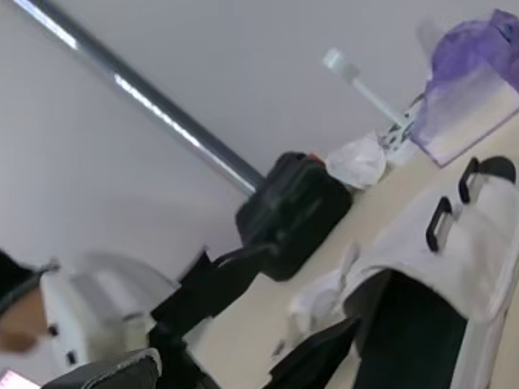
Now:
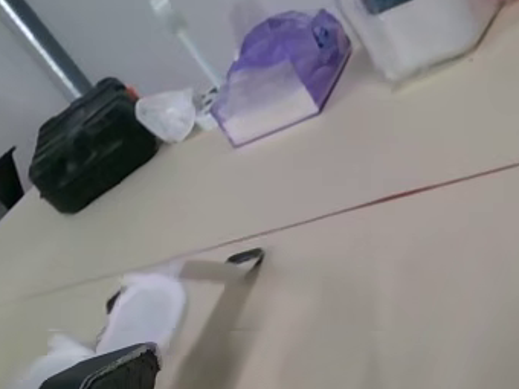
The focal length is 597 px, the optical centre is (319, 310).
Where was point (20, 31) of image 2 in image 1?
[195, 142]
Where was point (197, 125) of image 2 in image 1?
[389, 164]
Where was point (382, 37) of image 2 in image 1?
out of view
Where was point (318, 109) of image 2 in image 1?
out of view
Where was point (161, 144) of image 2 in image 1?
[355, 192]
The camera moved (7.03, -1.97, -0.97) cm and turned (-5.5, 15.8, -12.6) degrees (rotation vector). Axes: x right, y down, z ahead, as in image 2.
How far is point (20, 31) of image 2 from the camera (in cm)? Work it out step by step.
Match in image 1: (195, 142)
Lens distortion: too large to triangulate
Estimated depth ≈ 101.6 cm
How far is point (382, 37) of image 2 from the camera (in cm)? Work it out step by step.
Match in image 1: out of view, so can't triangulate
Estimated depth ≈ 43.8 cm
